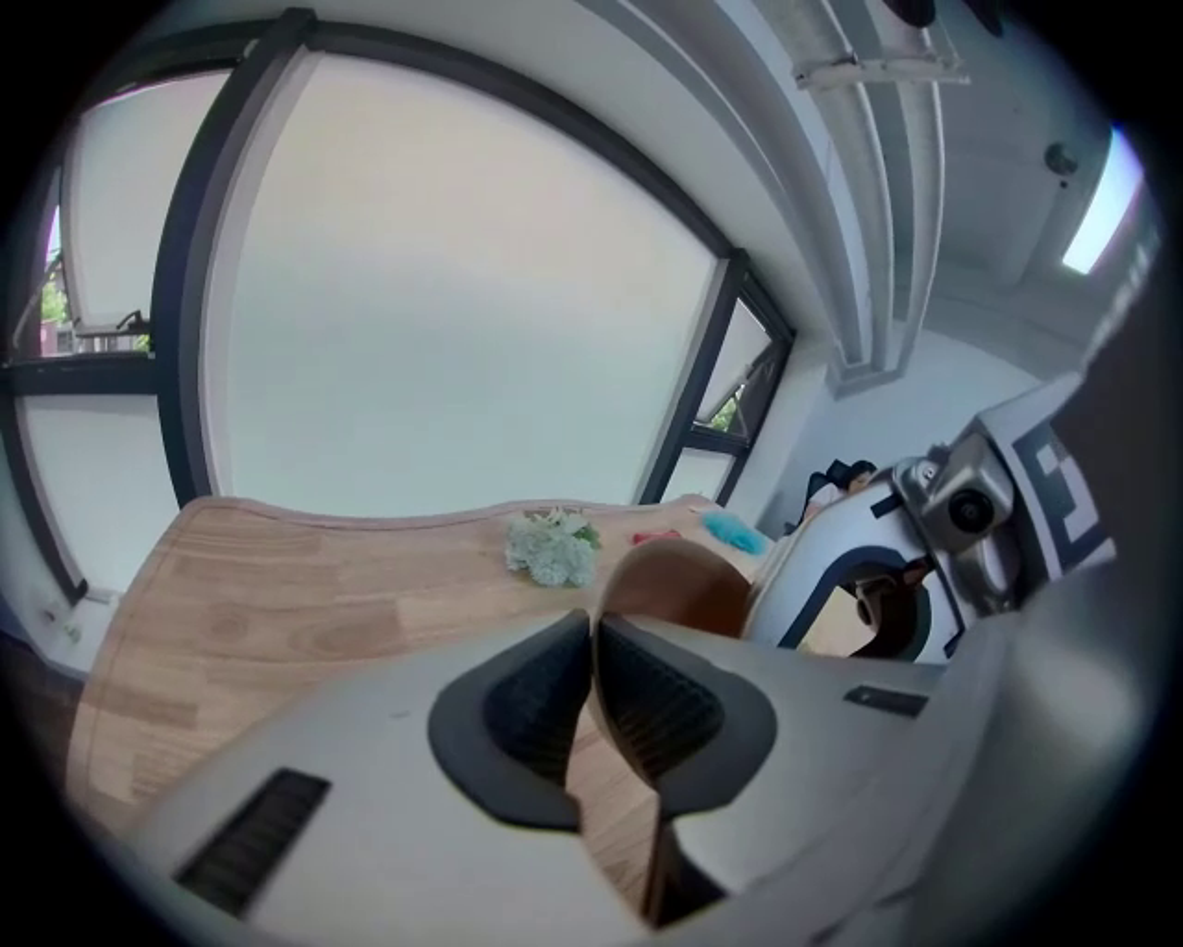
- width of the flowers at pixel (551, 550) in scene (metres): 0.136
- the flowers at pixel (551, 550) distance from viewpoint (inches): 15.0
